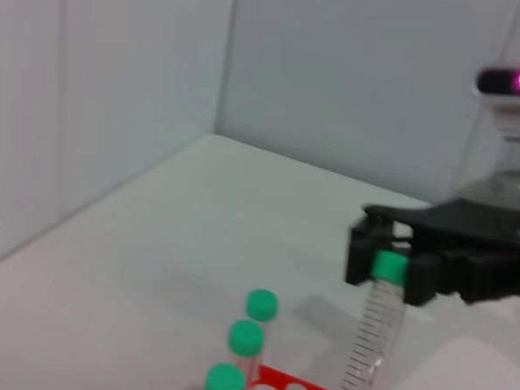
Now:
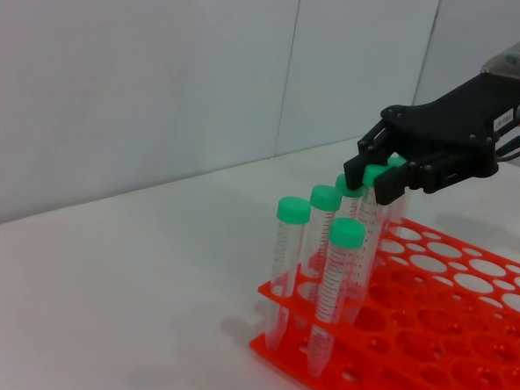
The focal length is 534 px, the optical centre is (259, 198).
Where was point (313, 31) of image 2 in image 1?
[98, 56]
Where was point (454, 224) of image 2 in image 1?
[298, 298]
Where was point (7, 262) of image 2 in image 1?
out of view
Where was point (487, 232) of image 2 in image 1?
[332, 302]
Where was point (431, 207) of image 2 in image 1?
[269, 273]
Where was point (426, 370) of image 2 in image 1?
out of view
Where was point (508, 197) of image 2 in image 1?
[340, 230]
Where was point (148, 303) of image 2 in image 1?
out of view
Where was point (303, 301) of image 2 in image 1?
out of view
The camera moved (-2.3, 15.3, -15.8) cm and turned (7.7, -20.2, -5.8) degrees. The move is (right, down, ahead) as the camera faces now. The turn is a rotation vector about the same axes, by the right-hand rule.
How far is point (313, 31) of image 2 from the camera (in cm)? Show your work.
In image 1: (98, 56)
Lens distortion: small
Without the rotation = (98, 56) rotated by (-7.7, 20.2, 5.8) degrees = (303, 130)
Shift in y = 130 - 31 = 99 px
Pixels from centre = 130 - 198 = -68 px
Depth = (focal length * move down - pixels from centre * move ahead) / shift = (534 * 15.3 - (-68) * (-15.8)) / 99 = (8170.2 - 1074.4) / 99 = 7095.8 / 99 = 71.7 cm
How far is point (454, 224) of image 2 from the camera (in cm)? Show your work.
In image 1: (298, 298)
Lens distortion: small
Without the rotation = (298, 298) rotated by (-7.7, 20.2, 5.8) degrees = (490, 403)
Shift in y = 403 - 224 = 179 px
Pixels from centre = 403 - 198 = 205 px
Depth = (focal length * move down - pixels from centre * move ahead) / shift = (534 * 15.3 - 205 * (-15.8)) / 179 = (8170.2 - (-3239)) / 179 = 11409.2 / 179 = 63.7 cm
